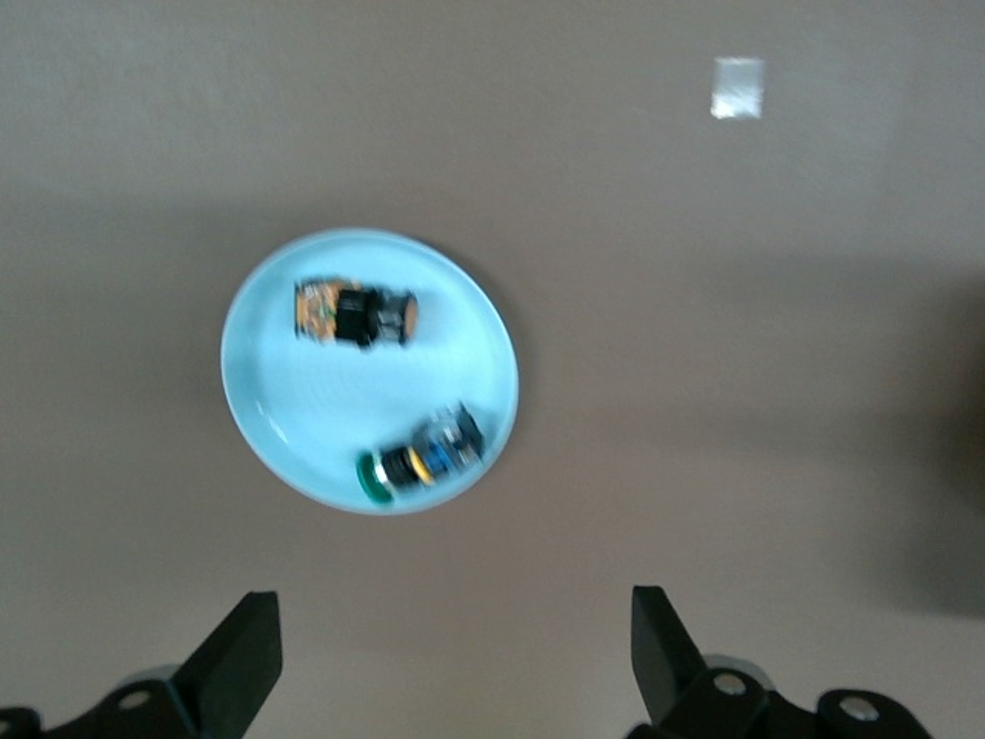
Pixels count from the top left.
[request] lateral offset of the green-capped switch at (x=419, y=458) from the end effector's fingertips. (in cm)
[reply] 3.8 cm left, approximately.
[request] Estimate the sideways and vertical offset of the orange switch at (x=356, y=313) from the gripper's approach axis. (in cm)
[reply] Shift 7.1 cm left and 8.2 cm up.
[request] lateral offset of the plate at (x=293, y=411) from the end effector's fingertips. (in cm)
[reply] 12.6 cm left, approximately.
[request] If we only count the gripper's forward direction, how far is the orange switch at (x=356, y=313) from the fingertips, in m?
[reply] Approximately 0.186 m.
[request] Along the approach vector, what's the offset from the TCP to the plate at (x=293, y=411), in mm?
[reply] About 234 mm, forward only.
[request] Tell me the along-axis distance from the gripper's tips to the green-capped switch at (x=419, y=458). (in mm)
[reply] 205 mm forward.
